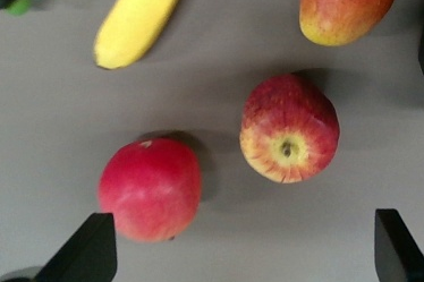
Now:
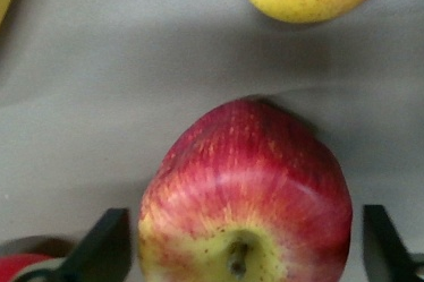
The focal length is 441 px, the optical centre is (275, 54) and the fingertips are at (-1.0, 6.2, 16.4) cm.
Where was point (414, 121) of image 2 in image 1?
[374, 90]
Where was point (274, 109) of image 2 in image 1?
[306, 79]
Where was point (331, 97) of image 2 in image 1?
[334, 74]
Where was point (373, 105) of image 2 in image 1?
[355, 80]
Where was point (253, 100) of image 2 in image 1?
[294, 73]
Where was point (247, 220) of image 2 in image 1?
[294, 133]
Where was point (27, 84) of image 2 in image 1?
[174, 51]
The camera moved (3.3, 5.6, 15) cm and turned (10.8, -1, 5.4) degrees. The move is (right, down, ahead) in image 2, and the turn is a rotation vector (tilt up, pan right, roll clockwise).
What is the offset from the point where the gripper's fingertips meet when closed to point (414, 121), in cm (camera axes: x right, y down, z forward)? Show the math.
Match in image 1: (374, 90)
Lens distortion: small
Without the rotation = (374, 90) rotated by (-10.8, 1, -5.4) degrees = (393, 166)
Shift in y = 166 - 121 = 45 px
Pixels from centre = 166 - 54 = 112 px
Depth = (focal length * move down - pixels from centre * move ahead) / shift = (441 * 5.6 - 112 * 15) / 45 = (2469.6 - 1680) / 45 = 789.6 / 45 = 17.5 cm
Right of the camera = (x - centre x) * depth / focal length = (414 - 275) * 17.5 / 441 = 5.5 cm
Down from the camera = (y - centre y) * depth / focal length = (121 - 54) * 17.5 / 441 = 2.7 cm
Offset = (right, down, depth) - fingertips = (5.5, 2.7, 17.5) - (-1.0, 6.2, 16.4) = (6.5, -3.5, 1.1) cm
If I closed now, would that point be between the fingertips? no
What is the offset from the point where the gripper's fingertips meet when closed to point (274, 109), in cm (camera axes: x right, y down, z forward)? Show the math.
Match in image 1: (306, 79)
Lens distortion: small
Without the rotation = (306, 79) rotated by (-10.8, 1, -5.4) degrees = (321, 161)
Shift in y = 161 - 109 = 52 px
Pixels from centre = 161 - 54 = 107 px
Depth = (focal length * move down - pixels from centre * move ahead) / shift = (441 * 5.6 - 107 * 15) / 52 = (2469.6 - 1605) / 52 = 864.6 / 52 = 16.6 cm
Right of the camera = (x - centre x) * depth / focal length = (274 - 275) * 16.6 / 441 = 0.0 cm
Down from the camera = (y - centre y) * depth / focal length = (109 - 54) * 16.6 / 441 = 2.1 cm
Offset = (right, down, depth) - fingertips = (0.0, 2.1, 16.6) - (-1.0, 6.2, 16.4) = (1.0, -4.1, 0.2) cm
If I closed now, would that point be between the fingertips? no
